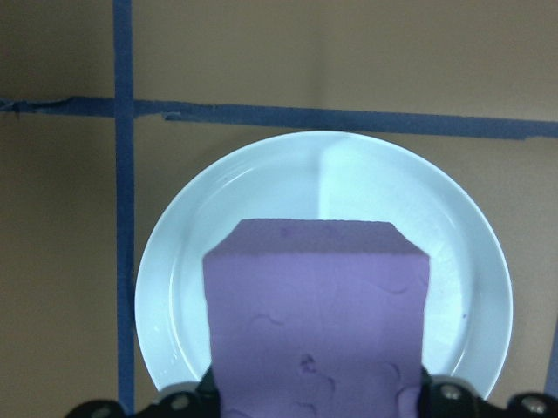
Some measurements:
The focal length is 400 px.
The picture puts pixel (33, 84) at a depth of 8 inches.
The purple block at (315, 313) lies at roughly 4 inches from the camera.
From the viewpoint of this photo, the pale blue plate at (458, 261) is 8 inches away.
As for pixel (355, 325) and pixel (543, 117), the farther away is pixel (543, 117).
Looking through the camera, pixel (278, 117) is about 8 inches away.
In this image, the depth of pixel (441, 353) is roughly 8 inches.
Pixel (381, 27) has a depth from the camera of 8 inches.
